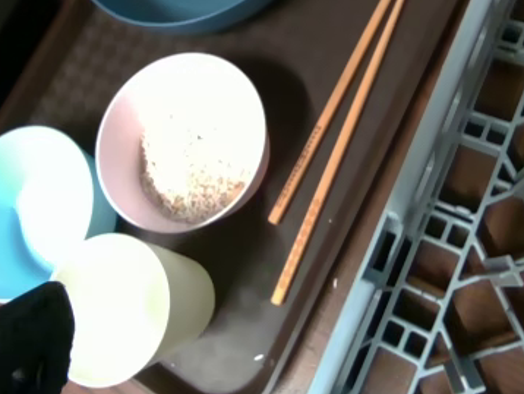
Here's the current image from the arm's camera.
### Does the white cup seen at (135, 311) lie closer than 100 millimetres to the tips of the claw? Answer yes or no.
No.

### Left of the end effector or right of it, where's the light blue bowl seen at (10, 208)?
Left.

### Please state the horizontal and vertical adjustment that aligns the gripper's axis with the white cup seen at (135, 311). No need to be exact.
Left by 3 inches / down by 4 inches.

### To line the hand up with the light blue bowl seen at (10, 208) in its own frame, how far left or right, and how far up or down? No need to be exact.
Left by 9 inches / down by 5 inches.

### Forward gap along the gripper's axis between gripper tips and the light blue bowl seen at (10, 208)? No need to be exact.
About 10 inches.

